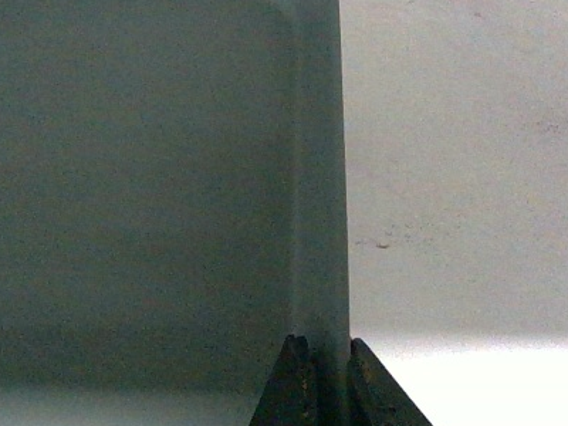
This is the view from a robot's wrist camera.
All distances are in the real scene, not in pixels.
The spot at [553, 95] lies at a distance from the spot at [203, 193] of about 8.3 in.
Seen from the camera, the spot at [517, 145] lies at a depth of 9.9 in.
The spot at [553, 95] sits 10.6 in from the camera.
